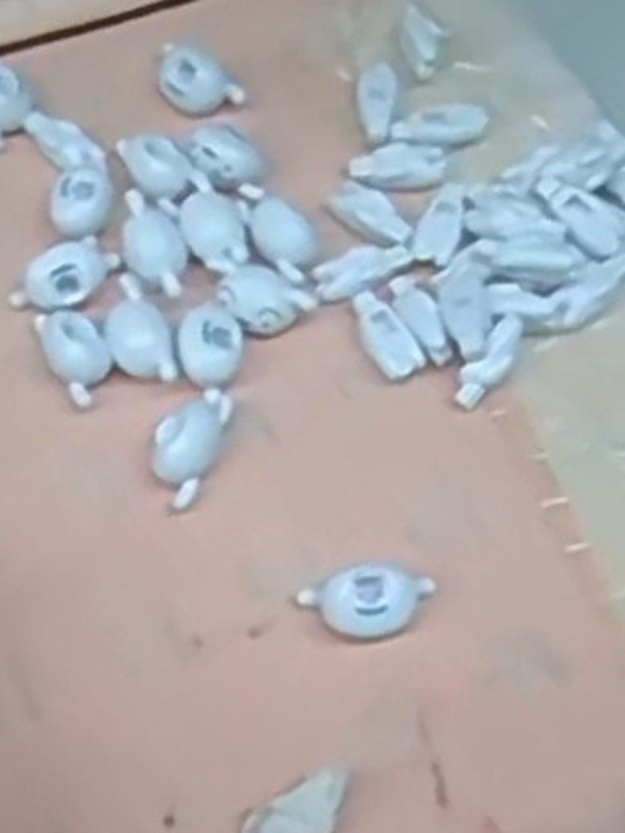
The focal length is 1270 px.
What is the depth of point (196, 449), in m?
0.345
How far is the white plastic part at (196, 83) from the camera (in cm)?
40.4
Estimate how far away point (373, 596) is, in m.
0.316
